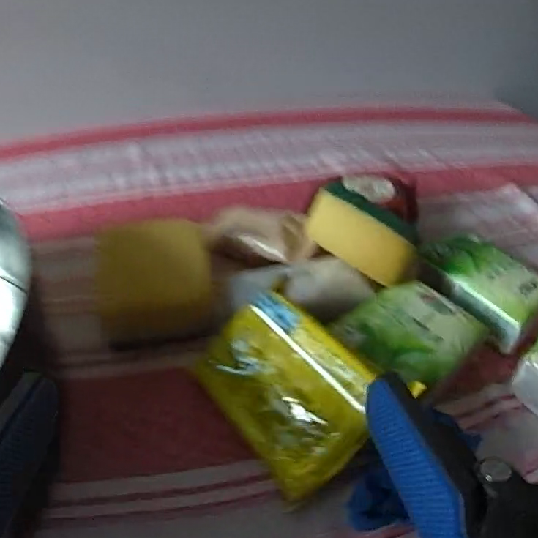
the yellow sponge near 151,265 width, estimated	5 cm
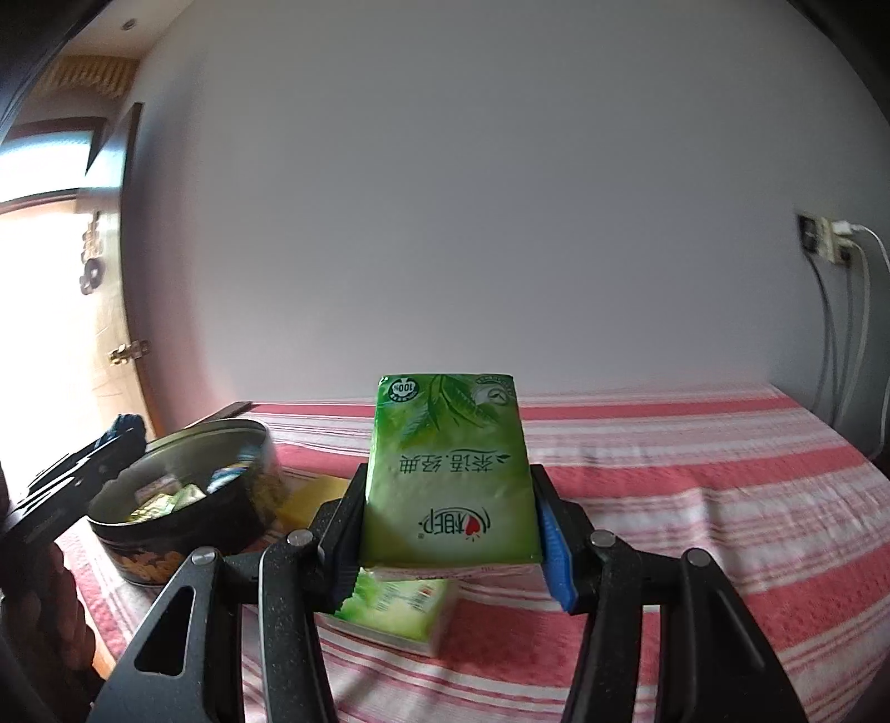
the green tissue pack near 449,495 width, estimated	5 cm
